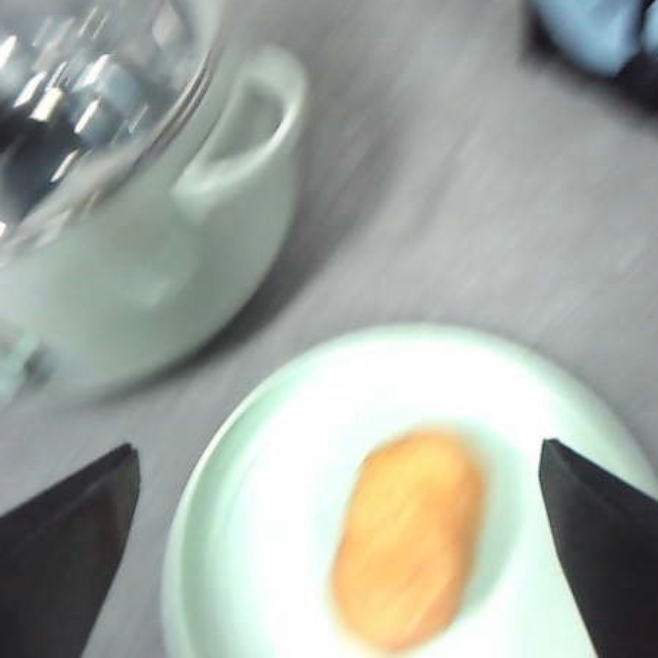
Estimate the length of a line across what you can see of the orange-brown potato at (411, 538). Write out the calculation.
Physical size ≈ 4.7 cm
Edge pixels: (346, 522), (472, 554)
Size in pixels = √((472 - 346)² + (554 - 522)²) = 130 px
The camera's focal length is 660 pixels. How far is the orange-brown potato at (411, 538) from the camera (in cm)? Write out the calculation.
Distance from the camera = focal length · physical size / size in pixels = 660 · 4.7 / 130 = 23.9 cm
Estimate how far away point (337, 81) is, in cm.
43.9
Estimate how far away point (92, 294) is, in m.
0.27
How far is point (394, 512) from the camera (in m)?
0.24
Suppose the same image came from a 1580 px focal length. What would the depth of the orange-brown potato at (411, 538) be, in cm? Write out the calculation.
Distance from the camera = focal length · physical size / size in pixels = 1580 · 4.7 / 130 = 57.1 cm
